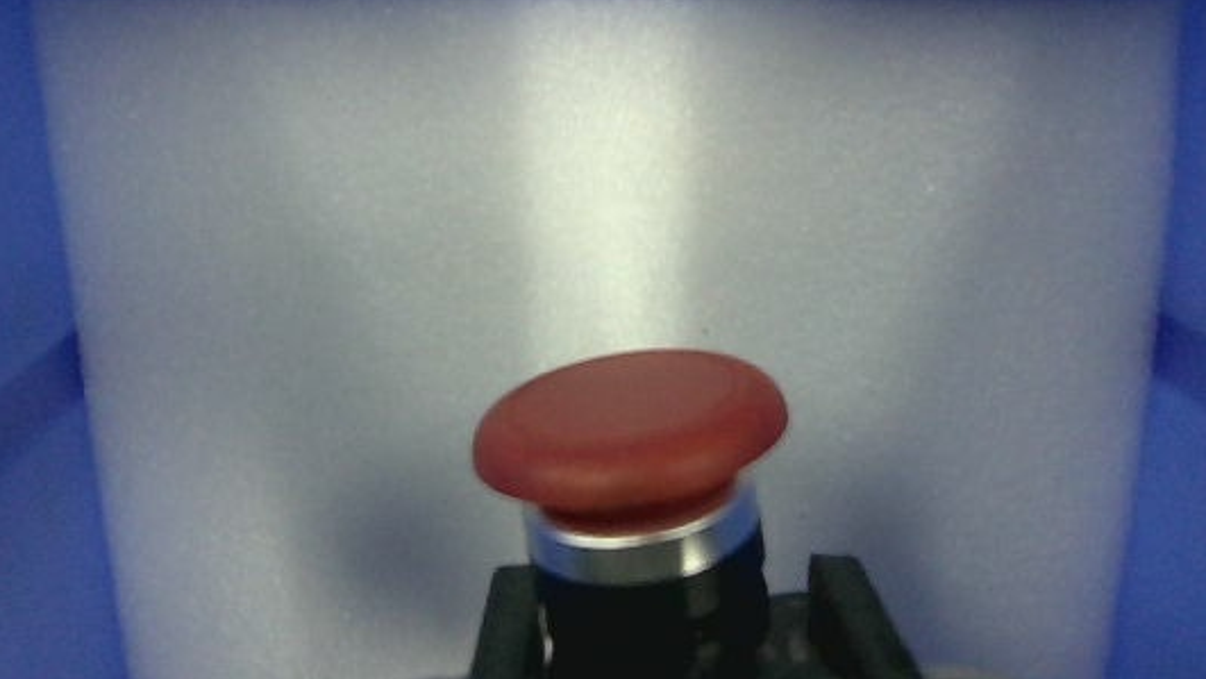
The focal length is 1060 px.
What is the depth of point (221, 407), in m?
0.17
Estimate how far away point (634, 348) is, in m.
0.17
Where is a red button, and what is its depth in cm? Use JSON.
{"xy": [634, 439], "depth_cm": 13.2}
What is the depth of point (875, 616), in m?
0.14
